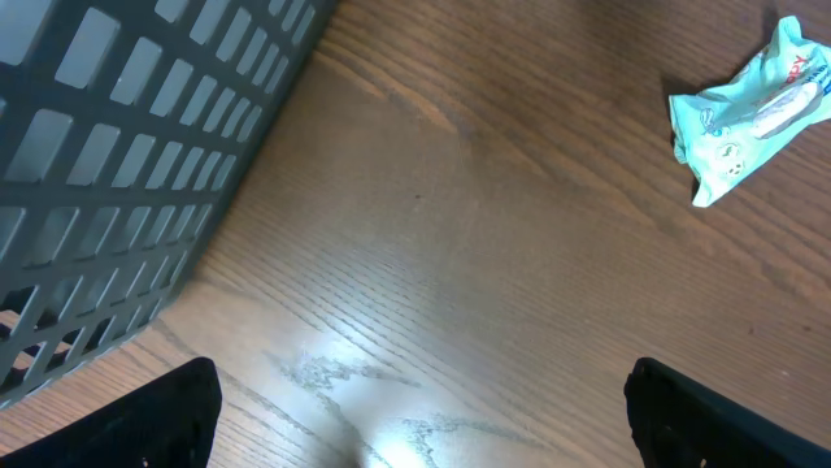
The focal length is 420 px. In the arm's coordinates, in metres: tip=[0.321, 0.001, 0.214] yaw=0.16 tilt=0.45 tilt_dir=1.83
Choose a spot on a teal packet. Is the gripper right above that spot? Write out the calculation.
Teal packet: at (736, 122)
Spot straight below the gripper: (430, 278)
Gap right in the image ≈ 0.195 m
Gap up in the image ≈ 0.105 m
Image right, in the arm's axes = (cos(yaw), sin(yaw)) = (cos(0.16), sin(0.16)) = (0.987, 0.159)
Image up, in the arm's axes = (-sin(yaw), cos(yaw)) = (-0.159, 0.987)
Move = gap right * image right + gap up * image up = 0.195 * (0.987, 0.159) + 0.105 * (-0.159, 0.987) = (0.176, 0.135) m
Goal = tip + move = (0.321, 0.001) + (0.176, 0.135) = (0.497, 0.136) m
Length of the move = sqrt(0.176^2 + 0.135^2) = 0.222 m
Lined up (within 0.02 m)? 0.222 >= 0.02, so no
